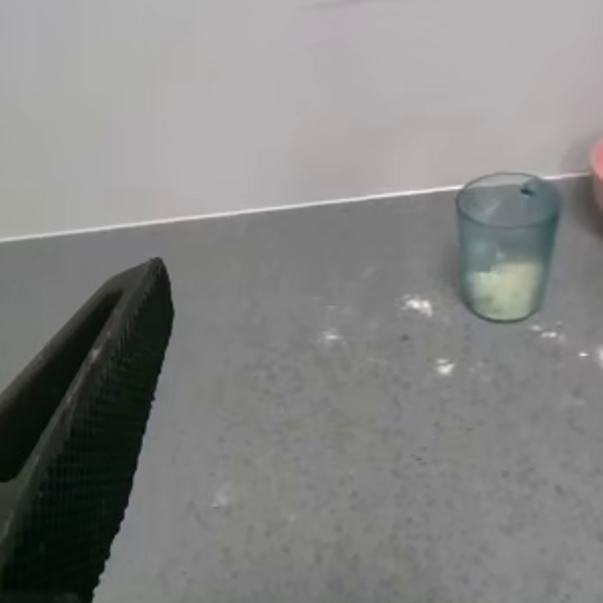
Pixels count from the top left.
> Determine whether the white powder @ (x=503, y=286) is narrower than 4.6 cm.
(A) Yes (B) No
(B)
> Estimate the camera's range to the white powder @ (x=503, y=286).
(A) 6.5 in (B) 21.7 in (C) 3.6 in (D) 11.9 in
(B)
